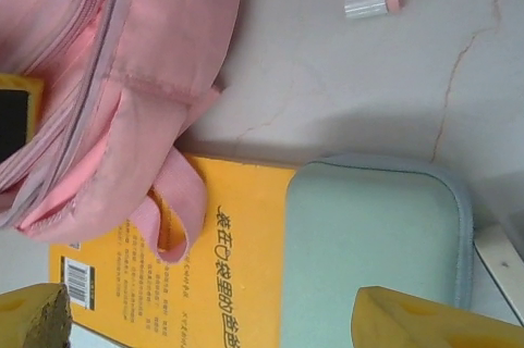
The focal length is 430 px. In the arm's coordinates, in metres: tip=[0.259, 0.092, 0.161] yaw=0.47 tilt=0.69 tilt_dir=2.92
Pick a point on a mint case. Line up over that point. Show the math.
Mint case: at (370, 272)
Where the gripper would land: (343, 221)
Error right in the image ≈ 0.012 m
Error up in the image ≈ -0.021 m
Image right, in the arm's axes = (cos(yaw), sin(yaw)) = (cos(0.47), sin(0.47)) = (0.892, 0.453)
Image up, in the arm's axes = (-sin(yaw), cos(yaw)) = (-0.453, 0.892)
Move = error right × image right + error up × image up = 0.012 × (0.892, 0.453) + (-0.021) × (-0.453, 0.892) = (0.020, -0.013) m
Goal = tip + move = (0.259, 0.092) + (0.020, -0.013) = (0.279, 0.079) m
Length of the move = √(0.020² + (-0.013)²) = 0.024 m
Lined up before moving (within 0.02 m)? 0.024 ≥ 0.02, so no
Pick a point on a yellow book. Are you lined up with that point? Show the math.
Yellow book: at (229, 272)
Where the gripper would land: (343, 221)
Error right in the image ≈ -0.072 m
Error up in the image ≈ -0.044 m
Image right, in the arm's axes = (cos(yaw), sin(yaw)) = (cos(0.47), sin(0.47)) = (0.892, 0.453)
Image up, in the arm's axes = (-sin(yaw), cos(yaw)) = (-0.453, 0.892)
Move = error right × image right + error up × image up = -0.072 × (0.892, 0.453) + (-0.044) × (-0.453, 0.892) = (-0.044, -0.072) m
Goal = tip + move = (0.259, 0.092) + (-0.044, -0.072) = (0.215, 0.020) m
Length of the move = √((-0.044)² + (-0.072)²) = 0.084 m
Lined up (within 0.02 m)? 0.084 ≥ 0.02, so no
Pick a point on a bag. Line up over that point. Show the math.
Bag: at (131, 22)
Where the gripper would land: (343, 221)
Error right in the image ≈ -0.090 m
Error up in the image ≈ 0.088 m
Image right, in the arm's axes = (cos(yaw), sin(yaw)) = (cos(0.47), sin(0.47)) = (0.892, 0.453)
Image up, in the arm's axes = (-sin(yaw), cos(yaw)) = (-0.453, 0.892)
Move = error right × image right + error up × image up = -0.090 × (0.892, 0.453) + 0.088 × (-0.453, 0.892) = (-0.120, 0.038) m
Goal = tip + move = (0.259, 0.092) + (-0.120, 0.038) = (0.139, 0.130) m
Length of the move = √((-0.120)² + 0.038²) = 0.126 m
Lined up before moving (within 0.02 m)? 0.126 ≥ 0.02, so no
